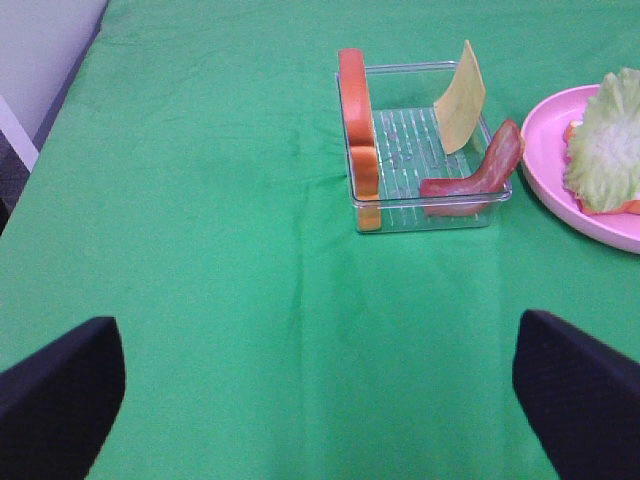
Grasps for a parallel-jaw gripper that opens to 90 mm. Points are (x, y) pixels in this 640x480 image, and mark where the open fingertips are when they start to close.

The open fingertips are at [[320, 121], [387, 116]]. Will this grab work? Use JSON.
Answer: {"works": true}

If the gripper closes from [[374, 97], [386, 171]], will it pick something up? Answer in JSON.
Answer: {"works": false, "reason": "finger_hits_object"}

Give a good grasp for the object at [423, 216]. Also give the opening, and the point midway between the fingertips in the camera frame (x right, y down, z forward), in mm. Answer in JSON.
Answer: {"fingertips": [[416, 175], [428, 233]], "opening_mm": 70, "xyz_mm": [94, -14, 446]}

